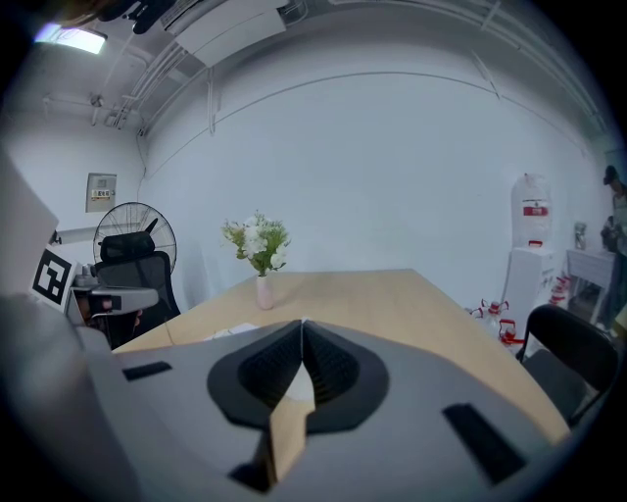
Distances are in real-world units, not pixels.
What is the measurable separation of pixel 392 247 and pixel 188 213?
1.74 metres

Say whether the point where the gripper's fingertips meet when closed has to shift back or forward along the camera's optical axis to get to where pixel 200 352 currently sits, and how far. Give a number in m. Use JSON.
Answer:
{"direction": "back", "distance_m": 0.053}

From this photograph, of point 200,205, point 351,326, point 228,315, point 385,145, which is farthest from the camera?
point 200,205

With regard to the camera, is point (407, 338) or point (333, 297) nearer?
point (407, 338)

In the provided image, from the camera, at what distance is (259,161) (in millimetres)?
920

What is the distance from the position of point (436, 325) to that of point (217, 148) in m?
1.70

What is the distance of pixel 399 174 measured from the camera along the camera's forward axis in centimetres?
70.6

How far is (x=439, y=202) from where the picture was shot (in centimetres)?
66.4

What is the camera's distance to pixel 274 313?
47.6 cm

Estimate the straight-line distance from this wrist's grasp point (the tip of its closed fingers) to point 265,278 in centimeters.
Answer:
41.2

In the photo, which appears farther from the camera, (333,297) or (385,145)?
(385,145)

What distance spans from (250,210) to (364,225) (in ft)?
2.53

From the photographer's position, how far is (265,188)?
0.94 meters

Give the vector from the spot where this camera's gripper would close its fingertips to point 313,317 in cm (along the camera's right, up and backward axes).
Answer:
(2.5, -15.3, -32.9)

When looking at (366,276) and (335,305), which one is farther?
(366,276)

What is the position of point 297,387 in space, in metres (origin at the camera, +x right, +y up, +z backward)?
(-0.019, -0.244, -0.207)

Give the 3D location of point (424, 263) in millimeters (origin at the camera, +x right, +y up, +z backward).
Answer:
(685, -74, -739)

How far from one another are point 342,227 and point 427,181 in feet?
1.89

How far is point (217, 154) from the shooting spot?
3.313 feet

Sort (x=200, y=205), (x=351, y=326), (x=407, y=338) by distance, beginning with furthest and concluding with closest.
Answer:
(x=200, y=205), (x=351, y=326), (x=407, y=338)

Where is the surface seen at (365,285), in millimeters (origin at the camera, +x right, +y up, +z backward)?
(256, -156, -623)

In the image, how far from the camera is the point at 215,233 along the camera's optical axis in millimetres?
1122

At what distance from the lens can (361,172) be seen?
76.4 cm

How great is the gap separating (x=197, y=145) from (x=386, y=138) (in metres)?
1.64

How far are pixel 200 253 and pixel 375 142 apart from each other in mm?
1636

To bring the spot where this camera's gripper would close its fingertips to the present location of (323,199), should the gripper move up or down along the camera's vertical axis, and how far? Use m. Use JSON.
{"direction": "up", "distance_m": 0.356}

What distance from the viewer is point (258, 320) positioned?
439 mm
